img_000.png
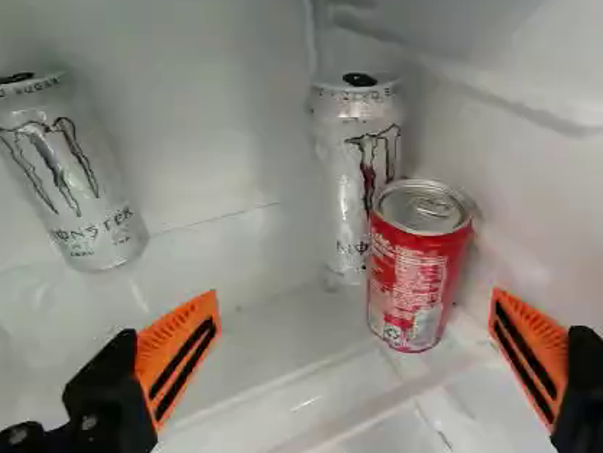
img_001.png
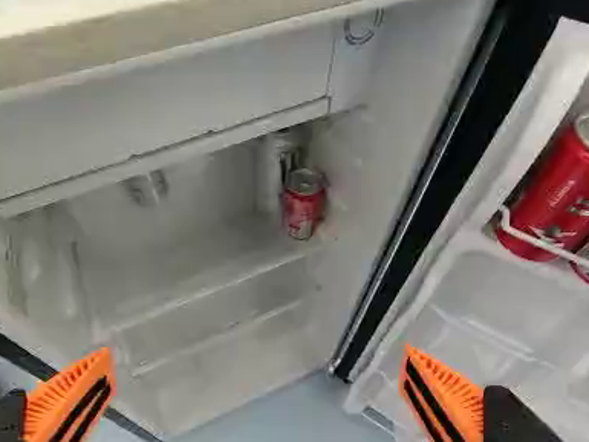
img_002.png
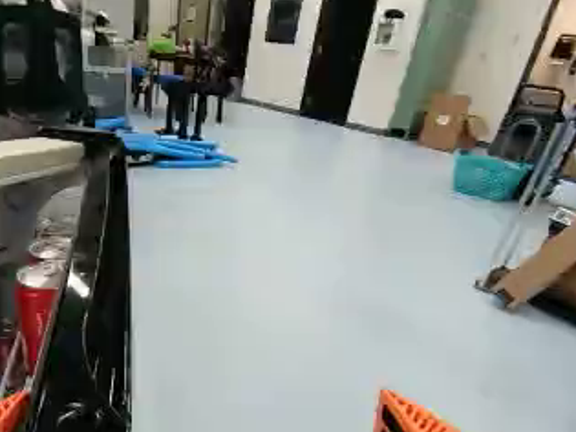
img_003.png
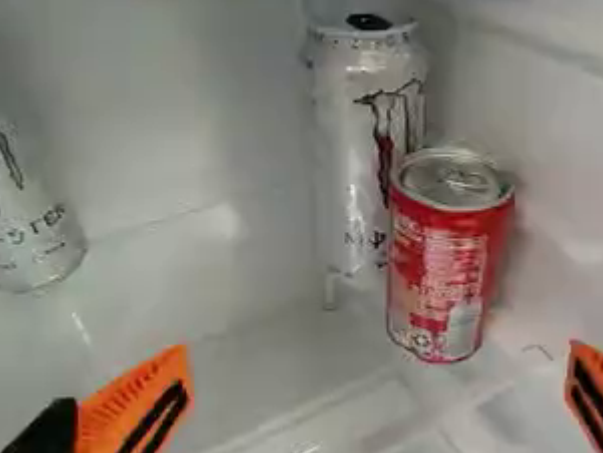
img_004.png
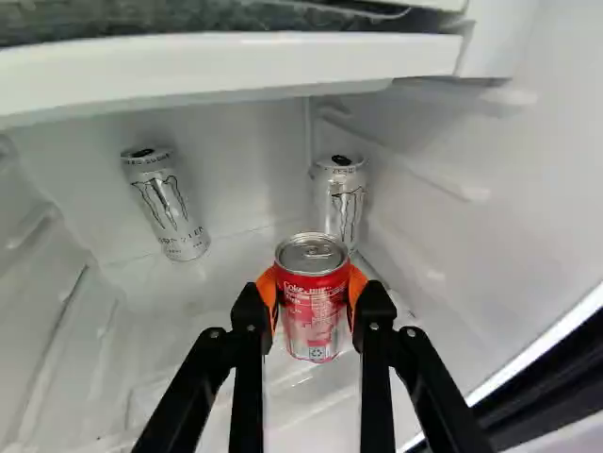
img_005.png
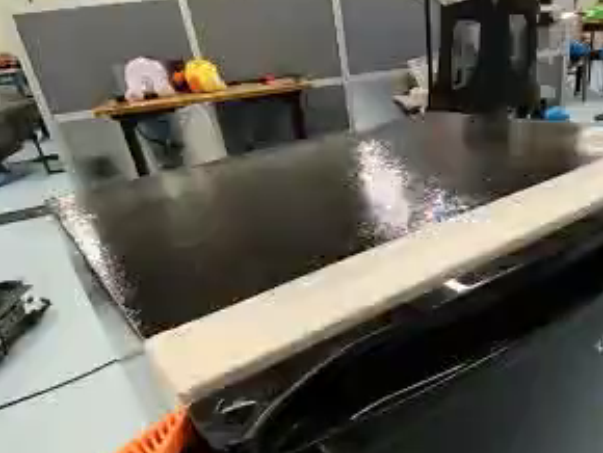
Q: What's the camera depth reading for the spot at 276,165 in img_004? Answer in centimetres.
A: I'd estimate 36.8 cm.
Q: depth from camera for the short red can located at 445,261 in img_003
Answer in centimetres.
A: Roughly 20.3 cm.
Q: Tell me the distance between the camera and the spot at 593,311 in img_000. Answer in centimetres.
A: Estimated at 14.4 cm.
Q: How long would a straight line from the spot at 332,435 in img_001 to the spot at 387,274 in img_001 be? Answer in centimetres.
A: roughly 45.5 cm
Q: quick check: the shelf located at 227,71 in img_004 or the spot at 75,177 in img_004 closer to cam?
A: The closer one is the shelf located at 227,71 in img_004.
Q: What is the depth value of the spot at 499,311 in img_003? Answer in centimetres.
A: That's 26.5 cm.
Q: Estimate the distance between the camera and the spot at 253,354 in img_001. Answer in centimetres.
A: It's roughly 84.6 cm from the lens.
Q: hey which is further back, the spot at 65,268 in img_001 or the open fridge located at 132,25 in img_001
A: the spot at 65,268 in img_001
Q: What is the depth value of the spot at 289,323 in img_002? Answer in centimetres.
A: I'd say 173.4 cm.
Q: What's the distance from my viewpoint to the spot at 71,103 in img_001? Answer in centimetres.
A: Its depth is about 26.0 cm.
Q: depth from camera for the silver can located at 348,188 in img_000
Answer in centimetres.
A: Roughly 22.0 cm from the viewpoint.
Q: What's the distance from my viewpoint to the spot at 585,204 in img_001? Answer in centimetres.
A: Somewhere near 26.3 cm.
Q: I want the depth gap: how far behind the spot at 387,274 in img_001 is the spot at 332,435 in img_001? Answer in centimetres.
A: 22.5 cm more distance.
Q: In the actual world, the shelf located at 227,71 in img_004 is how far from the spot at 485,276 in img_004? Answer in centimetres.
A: About 21.1 cm, straight-line.
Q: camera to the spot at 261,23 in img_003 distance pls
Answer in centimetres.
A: Maybe 36.1 cm.
